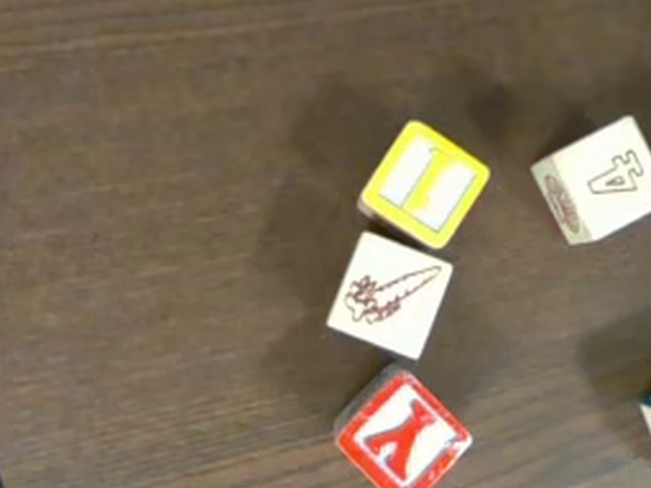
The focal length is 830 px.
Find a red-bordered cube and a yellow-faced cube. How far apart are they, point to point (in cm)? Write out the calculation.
Red-bordered cube: pixel (402, 435), depth ≈ 24.5 cm
Yellow-faced cube: pixel (430, 180), depth ≈ 25.2 cm
Difference across the image ≈ 7.6 cm
Depth difference = 25.2 − 24.5 = 0.7 cm
Total distance = √(difference across the image² + depth difference²) = √(7.6² + 0.7²) = 7.6 cm
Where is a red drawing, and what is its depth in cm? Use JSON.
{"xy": [374, 297], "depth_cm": 24.8}
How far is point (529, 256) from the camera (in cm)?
28.6
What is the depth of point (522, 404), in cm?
28.0
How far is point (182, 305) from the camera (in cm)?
27.1
